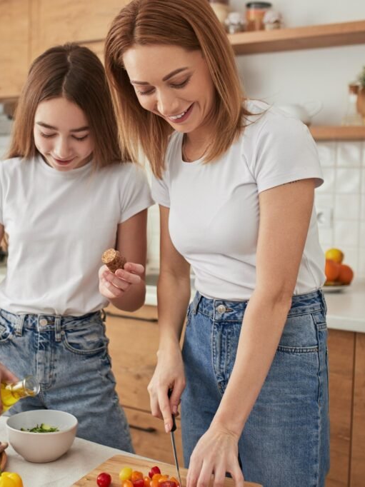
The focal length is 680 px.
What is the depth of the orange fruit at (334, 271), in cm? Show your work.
Edges: (331, 259), (331, 283)
Real size ≈ 8.2 cm
Apparent size = 283 − 259 = 24 px
Distance from the camera = focal length × real size ÷ apparent size = 680 × 8.2 ÷ 24 = 232.3 cm
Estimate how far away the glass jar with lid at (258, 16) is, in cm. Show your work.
Edges: (258, 1), (258, 30)
Real size ≈ 10.9 cm
Apparent size = 30 − 1 = 29 px
Distance from the camera = focal length × real size ÷ apparent size = 680 × 10.9 ÷ 29 = 255.6 cm
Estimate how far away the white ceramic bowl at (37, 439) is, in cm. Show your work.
Edges: (6, 428), (77, 428)
Real size ≈ 12.1 cm
Apparent size = 77 − 6 = 71 px
Distance from the camera = focal length × real size ÷ apparent size = 680 × 12.1 ÷ 71 = 115.9 cm
